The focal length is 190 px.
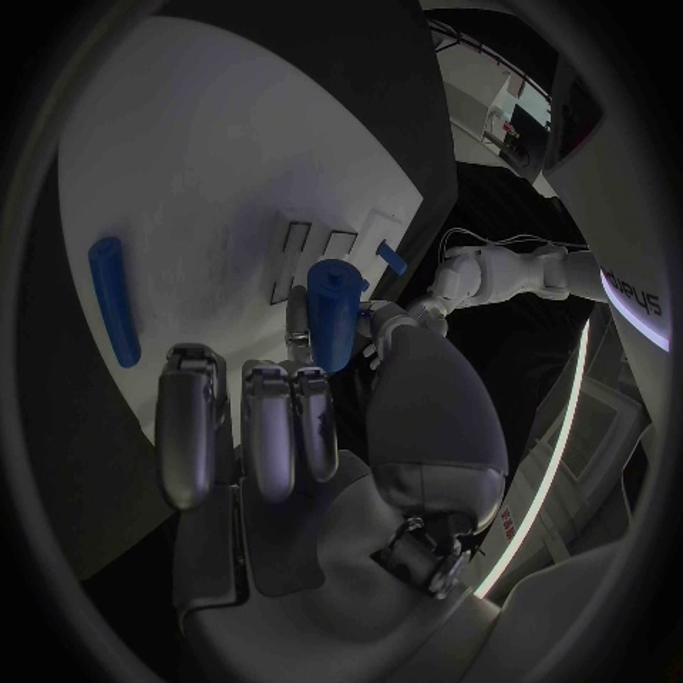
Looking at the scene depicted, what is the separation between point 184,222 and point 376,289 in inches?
14.81

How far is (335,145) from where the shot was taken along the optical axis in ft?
0.339

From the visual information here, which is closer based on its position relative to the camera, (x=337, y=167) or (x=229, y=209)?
(x=229, y=209)

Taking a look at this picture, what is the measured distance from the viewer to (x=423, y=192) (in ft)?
0.864

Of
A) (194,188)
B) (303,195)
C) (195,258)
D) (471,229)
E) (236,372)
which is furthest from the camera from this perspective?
(471,229)

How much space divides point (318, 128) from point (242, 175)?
0.051m

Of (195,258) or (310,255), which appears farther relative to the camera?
(310,255)

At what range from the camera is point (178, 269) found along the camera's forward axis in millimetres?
77

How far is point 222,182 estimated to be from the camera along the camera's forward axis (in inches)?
2.77

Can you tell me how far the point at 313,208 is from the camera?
0.128 metres

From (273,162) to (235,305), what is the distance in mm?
80

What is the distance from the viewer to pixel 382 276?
1.252ft

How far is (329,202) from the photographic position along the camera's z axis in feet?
0.445

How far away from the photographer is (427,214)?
356 mm

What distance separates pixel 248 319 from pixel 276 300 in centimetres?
2.7

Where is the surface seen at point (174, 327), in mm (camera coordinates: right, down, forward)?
(-98, -6, 92)

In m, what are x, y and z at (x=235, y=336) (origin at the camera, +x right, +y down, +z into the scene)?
(-0.083, -0.003, 0.145)

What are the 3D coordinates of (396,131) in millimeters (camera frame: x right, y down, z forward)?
(55, -155, 131)

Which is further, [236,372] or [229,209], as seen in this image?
[236,372]

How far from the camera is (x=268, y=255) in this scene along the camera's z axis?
0.123 m

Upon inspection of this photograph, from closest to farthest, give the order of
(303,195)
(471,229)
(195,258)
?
(195,258) < (303,195) < (471,229)

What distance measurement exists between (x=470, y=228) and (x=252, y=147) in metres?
1.203

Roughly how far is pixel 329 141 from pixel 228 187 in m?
0.069
